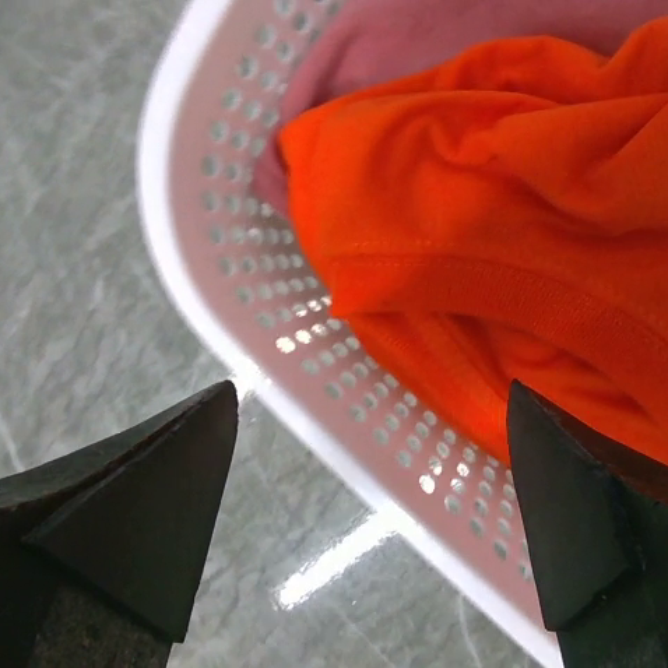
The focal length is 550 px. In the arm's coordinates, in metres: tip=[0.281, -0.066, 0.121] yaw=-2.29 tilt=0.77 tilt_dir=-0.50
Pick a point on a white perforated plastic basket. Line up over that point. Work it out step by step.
White perforated plastic basket: pixel (235, 273)
Where the gripper would land: (403, 363)
Offset right in the picture ≈ -0.057 m
Offset up in the picture ≈ 0.032 m
Picture right, in the arm's axes = (cos(yaw), sin(yaw)) = (cos(-2.29), sin(-2.29)) = (-0.659, -0.752)
Picture up, in the arm's axes = (-sin(yaw), cos(yaw)) = (0.752, -0.659)
Move = offset right × picture right + offset up × picture up = -0.057 × (-0.659, -0.752) + 0.032 × (0.752, -0.659) = (0.062, 0.022) m
Target = tip + move = (0.281, -0.066) + (0.062, 0.022) = (0.343, -0.044) m
Distance to move = √(0.062² + 0.022²) = 0.066 m
Already lined up (within 0.02 m)? 0.066 ≥ 0.02, so no
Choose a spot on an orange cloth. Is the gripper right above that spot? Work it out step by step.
Orange cloth: pixel (547, 213)
Where the gripper would land: (403, 363)
Offset right in the picture ≈ 0.047 m
Offset up in the picture ≈ 0.052 m
Picture right, in the arm's axes = (cos(yaw), sin(yaw)) = (cos(-2.29), sin(-2.29)) = (-0.659, -0.752)
Picture up, in the arm's axes = (-sin(yaw), cos(yaw)) = (0.752, -0.659)
Move = offset right × picture right + offset up × picture up = 0.047 × (-0.659, -0.752) + 0.052 × (0.752, -0.659) = (0.008, -0.070) m
Target = tip + move = (0.281, -0.066) + (0.008, -0.070) = (0.289, -0.136) m
Distance to move = √(0.008² + (-0.070)²) = 0.070 m
Lined up (within 0.02 m)? 0.070 ≥ 0.02, so no
